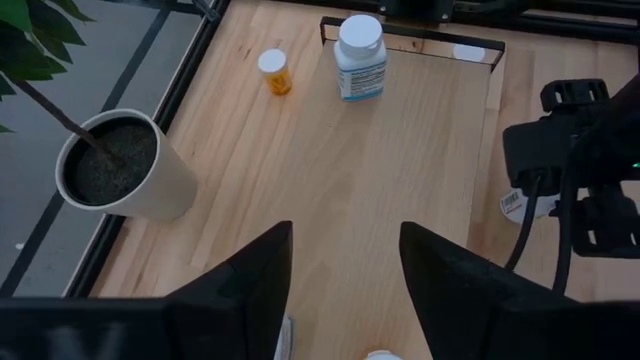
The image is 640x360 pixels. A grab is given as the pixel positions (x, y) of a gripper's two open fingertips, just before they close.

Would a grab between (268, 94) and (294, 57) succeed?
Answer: Yes

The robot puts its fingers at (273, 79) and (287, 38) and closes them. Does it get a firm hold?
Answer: No

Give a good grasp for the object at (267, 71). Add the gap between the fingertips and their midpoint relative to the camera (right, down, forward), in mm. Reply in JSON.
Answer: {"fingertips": [[257, 80], [295, 67]], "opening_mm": 66, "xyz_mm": [-75, -179, 531]}

